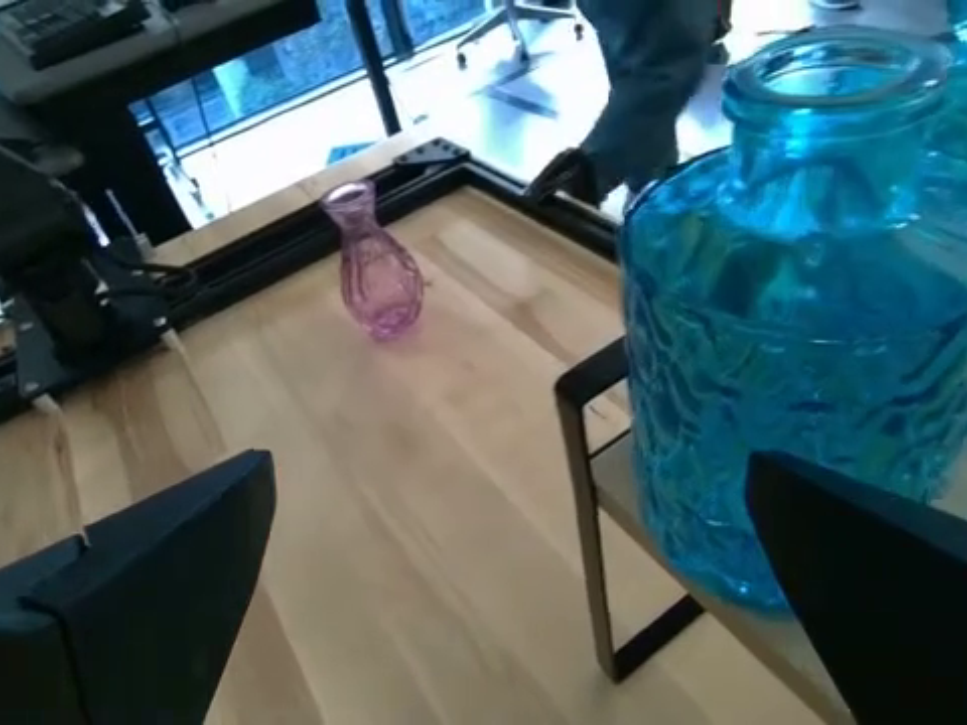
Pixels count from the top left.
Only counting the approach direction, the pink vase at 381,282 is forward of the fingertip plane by 356mm.
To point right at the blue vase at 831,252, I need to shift 45mm right and 37mm up.
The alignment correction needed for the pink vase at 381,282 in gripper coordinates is 67mm left and 55mm down.
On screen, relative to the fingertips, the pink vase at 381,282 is higher.
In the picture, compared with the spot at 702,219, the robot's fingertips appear lower.
